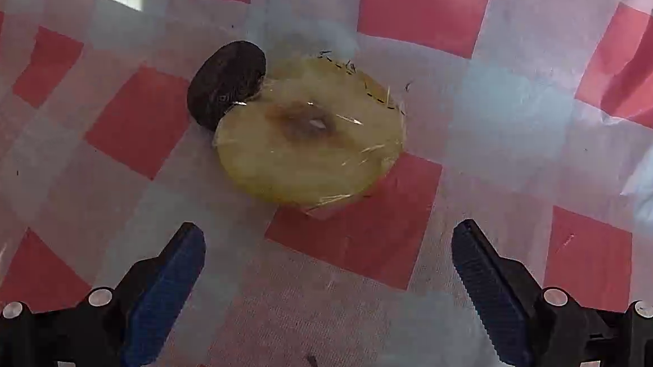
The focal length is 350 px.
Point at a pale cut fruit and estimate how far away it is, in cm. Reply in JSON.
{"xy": [322, 130], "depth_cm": 11.7}
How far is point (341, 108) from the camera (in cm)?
12.1
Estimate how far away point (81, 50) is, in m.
0.182
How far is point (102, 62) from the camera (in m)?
0.178
